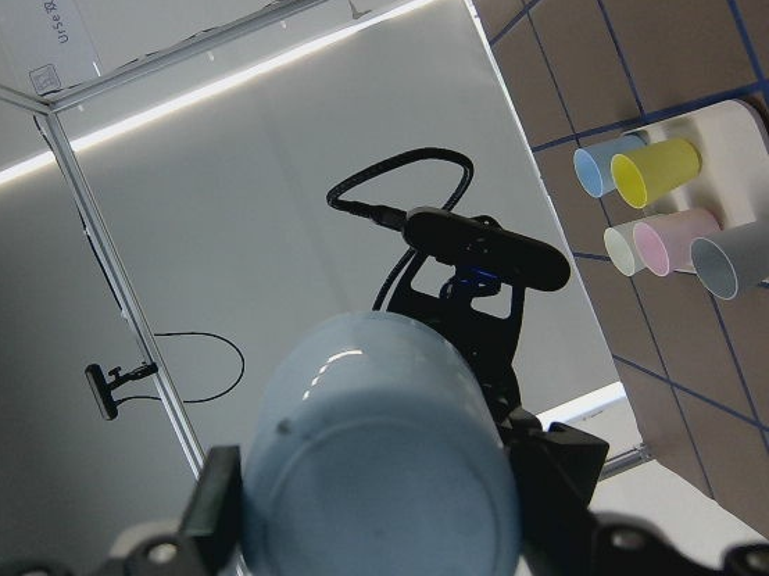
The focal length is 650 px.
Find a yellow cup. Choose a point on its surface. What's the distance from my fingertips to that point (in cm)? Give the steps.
Where the fingertips would meet: pixel (375, 475), depth ~ 16.0 cm
Yellow cup: pixel (647, 172), depth ~ 80.6 cm
Forward = object depth - fingertip depth = 80.6 - 16.0 = 64.6 cm
Right of the fingertips ~ 38.8 cm
Down from the fingertips ~ -14.5 cm
Straight-line distance = sqrt(forward**2 + right**2 + down**2) = sqrt(64.6**2 + 38.8**2 + (-14.5)**2) = 76.7 cm
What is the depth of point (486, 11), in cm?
130.8
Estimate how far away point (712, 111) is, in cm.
75.0
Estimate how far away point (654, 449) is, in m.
1.364
